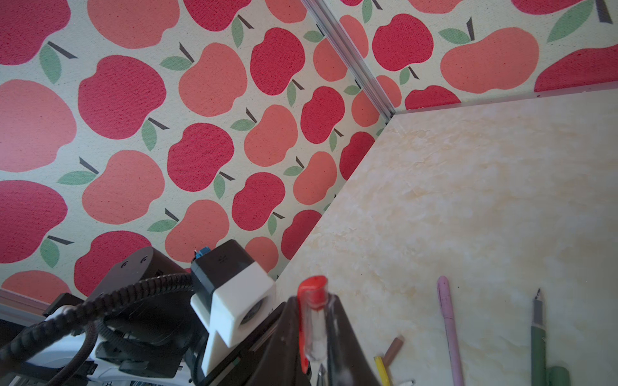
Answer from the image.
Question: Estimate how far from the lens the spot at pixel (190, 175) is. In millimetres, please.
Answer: 593 millimetres

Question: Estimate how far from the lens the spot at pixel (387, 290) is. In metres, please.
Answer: 0.412 metres

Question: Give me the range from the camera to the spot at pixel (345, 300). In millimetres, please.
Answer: 464 millimetres

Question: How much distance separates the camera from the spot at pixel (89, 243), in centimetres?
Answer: 53.1 centimetres

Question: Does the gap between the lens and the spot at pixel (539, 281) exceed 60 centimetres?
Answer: no

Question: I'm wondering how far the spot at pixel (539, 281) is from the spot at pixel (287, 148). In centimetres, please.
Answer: 60.1 centimetres

